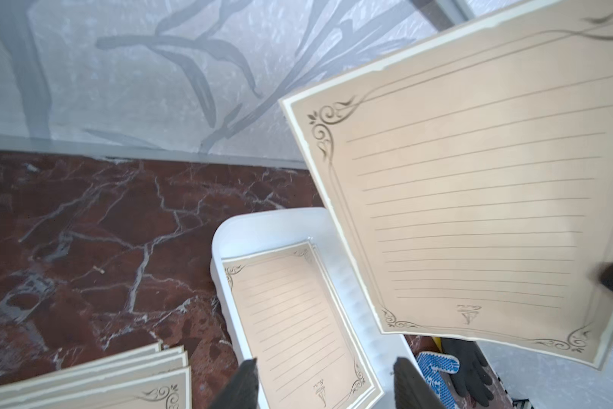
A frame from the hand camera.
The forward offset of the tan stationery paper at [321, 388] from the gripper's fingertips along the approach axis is 17 cm.
